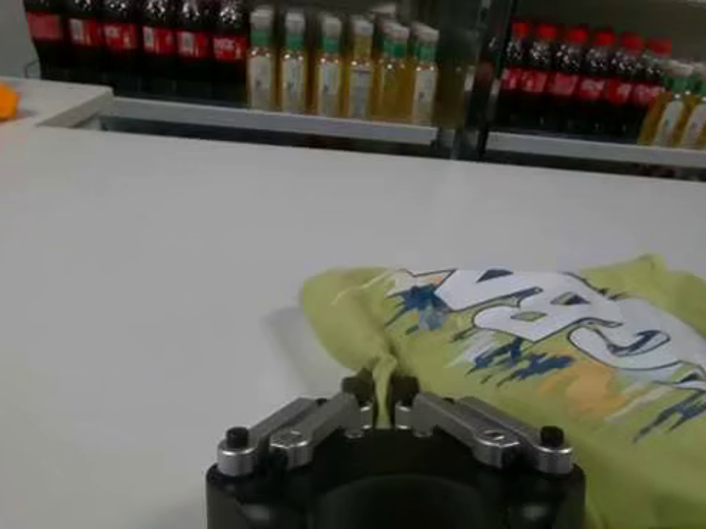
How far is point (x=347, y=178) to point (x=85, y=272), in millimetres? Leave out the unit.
280
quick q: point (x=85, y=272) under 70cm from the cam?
Yes
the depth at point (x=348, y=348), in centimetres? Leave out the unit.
25.6
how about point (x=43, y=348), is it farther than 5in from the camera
Yes
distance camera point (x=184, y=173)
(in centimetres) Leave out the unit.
46.2
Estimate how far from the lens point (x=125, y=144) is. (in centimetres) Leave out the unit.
51.7
